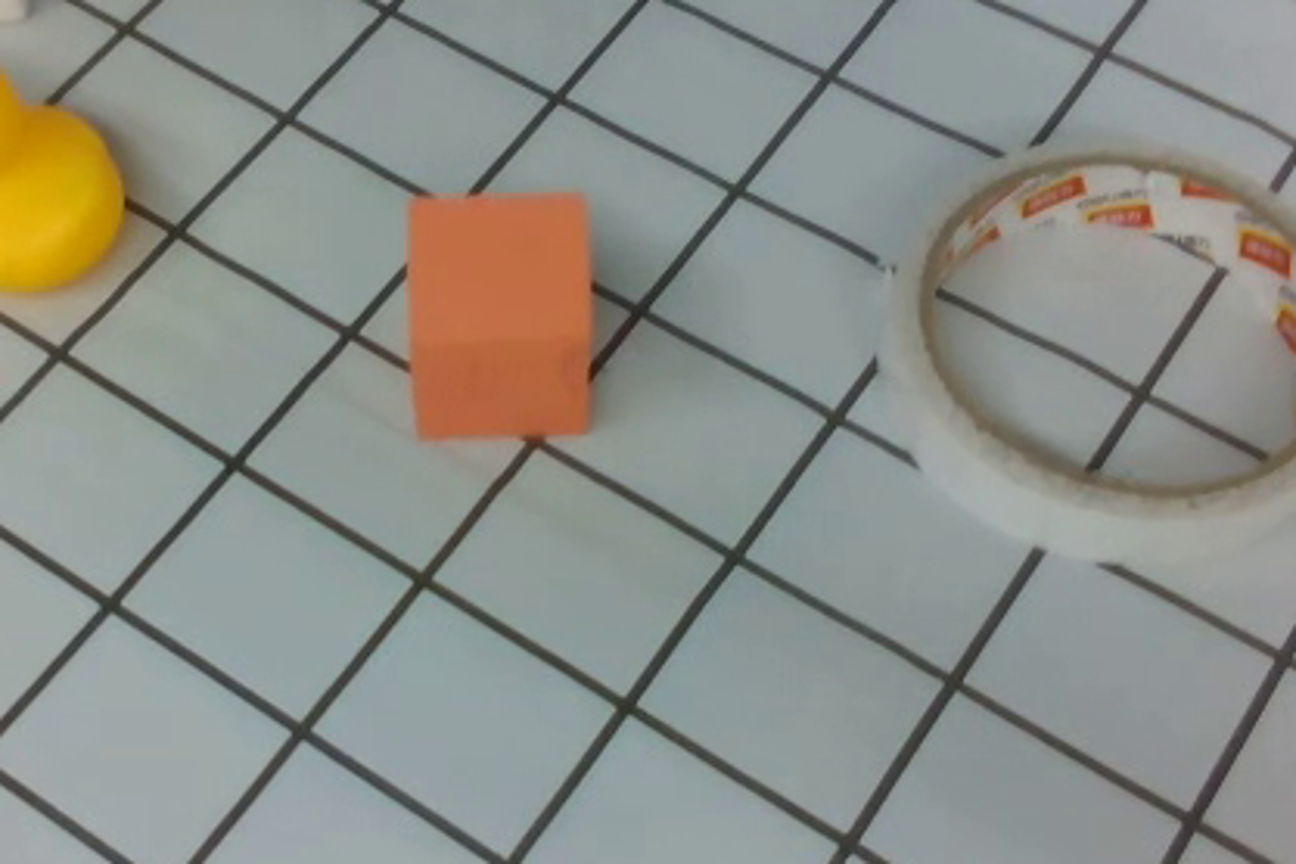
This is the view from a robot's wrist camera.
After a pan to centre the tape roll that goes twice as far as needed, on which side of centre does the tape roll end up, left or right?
left
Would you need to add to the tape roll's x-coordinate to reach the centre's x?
no
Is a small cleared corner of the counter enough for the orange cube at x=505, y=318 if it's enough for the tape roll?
yes
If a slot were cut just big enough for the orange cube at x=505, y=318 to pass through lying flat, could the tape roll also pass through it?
no
